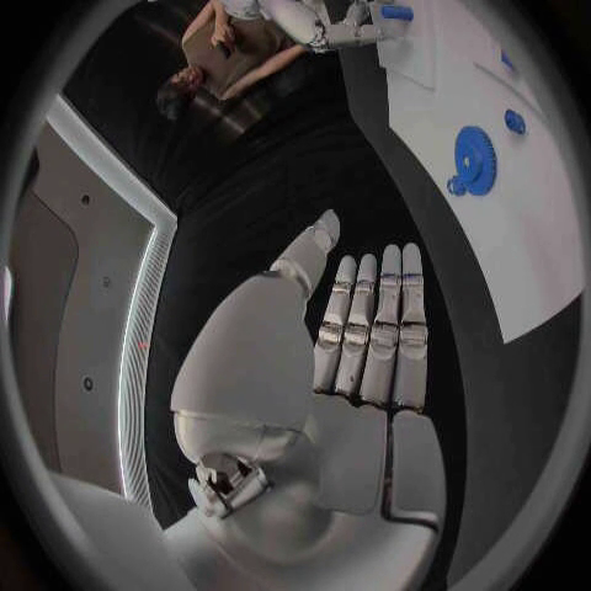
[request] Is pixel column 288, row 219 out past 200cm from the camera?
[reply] No.
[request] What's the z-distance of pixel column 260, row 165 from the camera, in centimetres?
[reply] 108.2cm.
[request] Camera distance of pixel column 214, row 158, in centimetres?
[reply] 112.2cm.
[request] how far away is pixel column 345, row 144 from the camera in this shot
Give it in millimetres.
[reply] 800mm.
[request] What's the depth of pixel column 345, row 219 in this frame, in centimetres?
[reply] 66.5cm.
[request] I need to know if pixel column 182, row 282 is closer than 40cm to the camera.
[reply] No.
